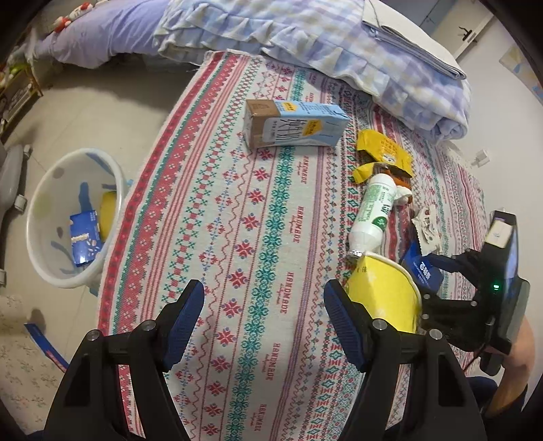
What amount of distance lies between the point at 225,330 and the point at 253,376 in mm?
55

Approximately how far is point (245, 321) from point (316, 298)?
0.075 metres

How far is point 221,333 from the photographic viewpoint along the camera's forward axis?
0.170 m

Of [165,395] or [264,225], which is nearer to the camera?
[165,395]

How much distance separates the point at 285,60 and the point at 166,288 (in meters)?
0.381

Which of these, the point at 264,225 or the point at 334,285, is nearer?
the point at 334,285

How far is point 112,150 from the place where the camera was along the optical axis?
1.674 feet

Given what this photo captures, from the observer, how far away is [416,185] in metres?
0.282

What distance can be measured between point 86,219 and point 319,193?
14.89 inches

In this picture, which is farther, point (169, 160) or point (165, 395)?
point (169, 160)

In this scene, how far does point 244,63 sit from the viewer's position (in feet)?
0.894

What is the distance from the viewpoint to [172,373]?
0.481ft

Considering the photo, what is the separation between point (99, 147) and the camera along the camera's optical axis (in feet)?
1.642

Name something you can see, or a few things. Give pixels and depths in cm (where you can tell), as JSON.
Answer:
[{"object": "box", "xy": [419, 271], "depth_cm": 21.3}, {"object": "white basin", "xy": [41, 204]}]

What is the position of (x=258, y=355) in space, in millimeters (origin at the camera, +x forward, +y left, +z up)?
(170, 6, -119)

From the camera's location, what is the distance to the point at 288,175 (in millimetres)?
229

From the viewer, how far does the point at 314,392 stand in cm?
16.6

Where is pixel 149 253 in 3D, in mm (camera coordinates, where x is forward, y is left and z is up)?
(175, 110, -23)
